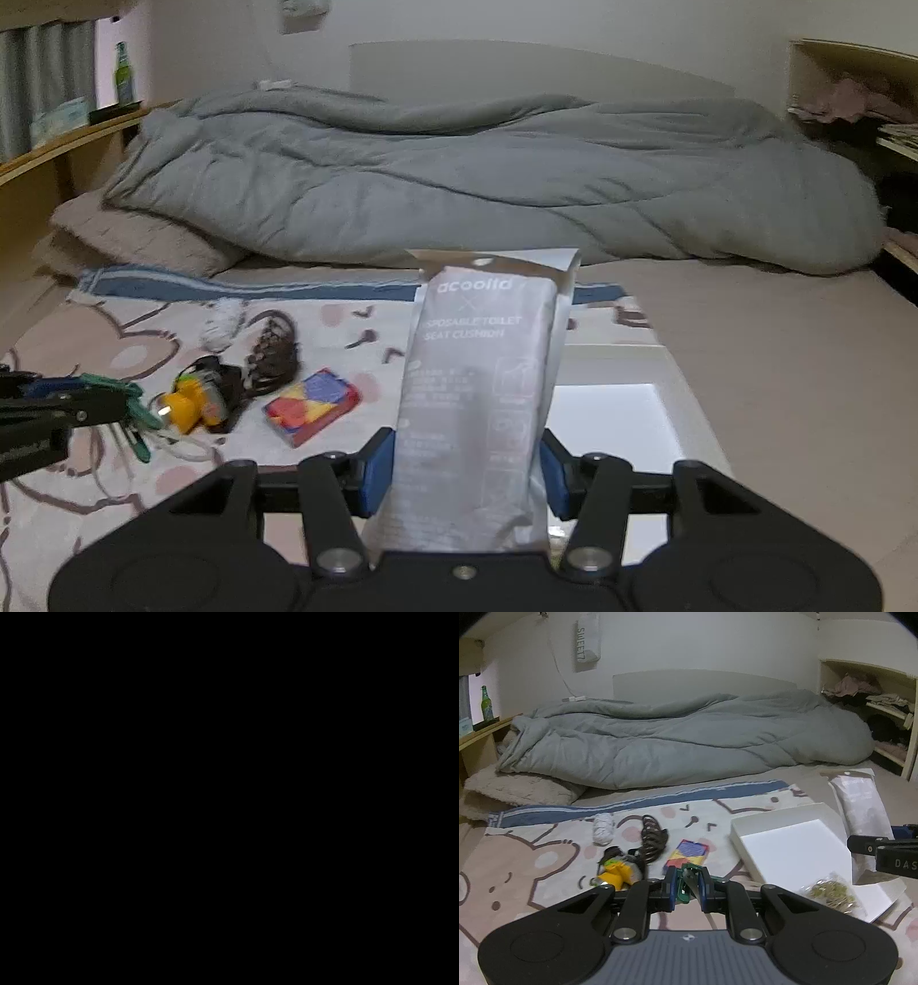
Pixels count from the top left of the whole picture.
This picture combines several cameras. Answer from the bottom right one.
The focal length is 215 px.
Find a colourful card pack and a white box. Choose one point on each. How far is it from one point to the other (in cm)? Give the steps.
Colourful card pack: pixel (689, 853), depth: about 41.2 cm
White box: pixel (789, 853), depth: about 41.1 cm
Gap across the image: about 21.1 cm
Depth gap = 41.2 - 41.1 = 0.1 cm
Total distance = sqrt(gap across the image^2 + depth gap^2) = sqrt(21.1^2 + 0.1^2) = 21.1 cm
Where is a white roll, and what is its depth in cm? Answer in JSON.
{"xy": [604, 831], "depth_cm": 45.3}
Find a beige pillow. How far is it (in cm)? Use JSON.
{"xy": [516, 790], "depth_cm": 48.2}
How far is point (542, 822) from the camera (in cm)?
49.4
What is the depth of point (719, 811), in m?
0.526
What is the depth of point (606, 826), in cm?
46.3
